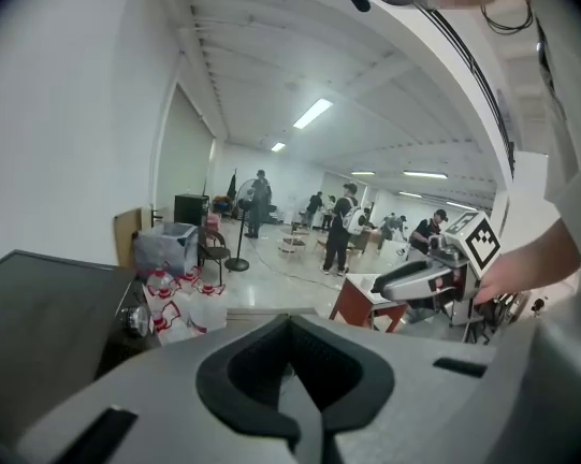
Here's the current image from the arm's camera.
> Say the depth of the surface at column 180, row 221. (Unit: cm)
207.7 cm
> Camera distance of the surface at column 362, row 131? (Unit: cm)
294.1 cm
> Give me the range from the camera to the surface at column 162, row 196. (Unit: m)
2.007 m
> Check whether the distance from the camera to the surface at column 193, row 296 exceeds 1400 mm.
no
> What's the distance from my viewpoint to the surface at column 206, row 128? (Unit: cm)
350.9 cm
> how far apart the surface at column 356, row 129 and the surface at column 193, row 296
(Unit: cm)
384.3 cm
